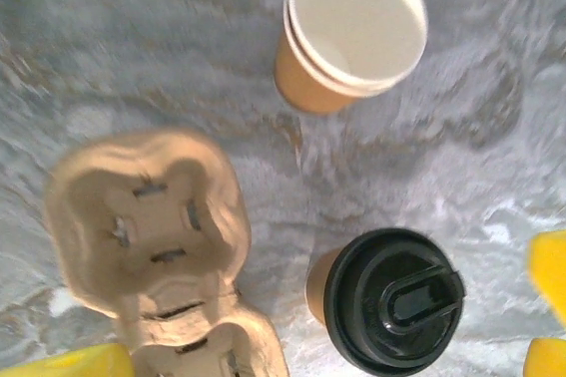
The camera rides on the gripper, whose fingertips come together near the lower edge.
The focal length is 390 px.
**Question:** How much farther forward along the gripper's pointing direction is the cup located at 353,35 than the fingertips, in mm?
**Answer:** The cup located at 353,35 is 182 millimetres ahead.

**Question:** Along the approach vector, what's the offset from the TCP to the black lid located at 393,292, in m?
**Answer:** Something like 0.111 metres.

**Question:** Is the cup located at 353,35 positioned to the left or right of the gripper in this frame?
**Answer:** Pretty sure it's right.

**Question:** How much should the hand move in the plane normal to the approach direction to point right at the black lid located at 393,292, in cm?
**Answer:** Go 3.8 centimetres to the right and 6.1 centimetres down.

